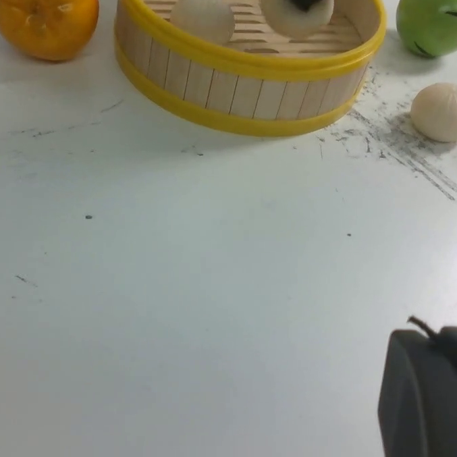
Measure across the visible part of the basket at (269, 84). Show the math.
Physical size ≈ 20.0 cm
Edges: (115, 41), (368, 62)
Size in pixels = √((368 − 115)² + (62 − 41)²) = 254 px
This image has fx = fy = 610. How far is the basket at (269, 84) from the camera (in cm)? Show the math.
Depth = focal length × physical size ÷ size in pixels = 610 × 20.0 ÷ 254 = 48.0 cm
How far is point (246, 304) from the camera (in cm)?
36.7
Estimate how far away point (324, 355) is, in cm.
35.1
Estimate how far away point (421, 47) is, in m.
0.572
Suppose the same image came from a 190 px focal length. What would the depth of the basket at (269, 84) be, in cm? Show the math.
Depth = focal length × physical size ÷ size in pixels = 190 × 20.0 ÷ 254 = 15.0 cm
